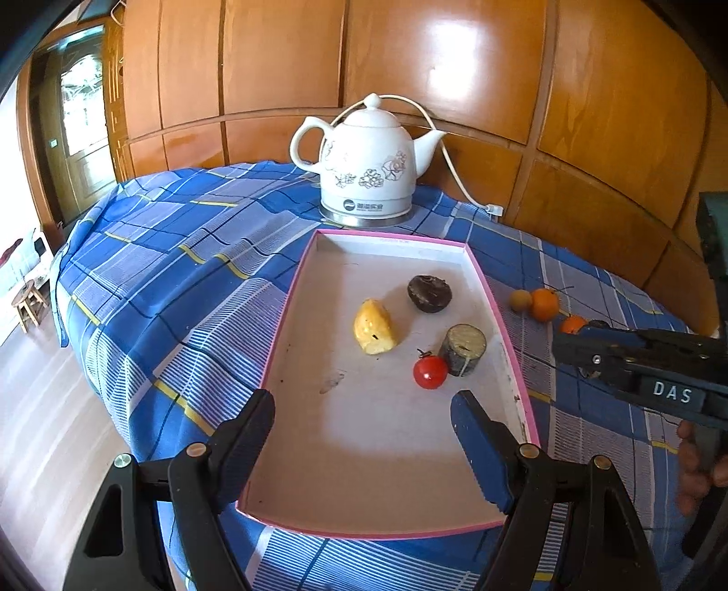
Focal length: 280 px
To make the white electric kettle as far from the camera as the yellow fruit located at (372,323), which way would the white electric kettle need to move, away from the camera or toward the camera?
Toward the camera.
Ranking the objects by how close they appear to the image's bottom edge, closest first, does the white electric kettle rank above the red tomato located at (431,368)?
No.
Someone says the white electric kettle is farther from the camera than the red tomato located at (431,368). Are they right?
Yes.
